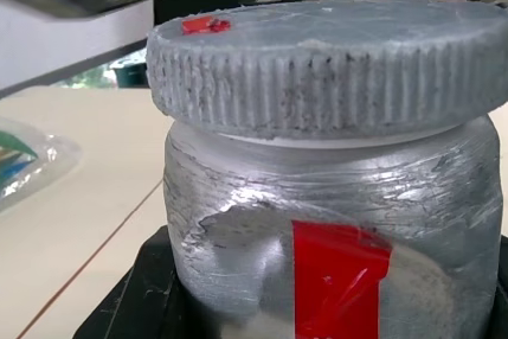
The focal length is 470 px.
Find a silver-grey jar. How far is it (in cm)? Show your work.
Position in the image: (254, 299)
Endpoints: (169, 237), (500, 237)
Apparent size = 500 - 169 = 331 px
Real size ≈ 4.7 cm
Distance from the camera = focal length · real size / apparent size = 470 · 4.7 / 331 = 6.7 cm
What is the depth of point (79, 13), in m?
0.063
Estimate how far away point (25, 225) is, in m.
0.378
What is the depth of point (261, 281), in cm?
6.1
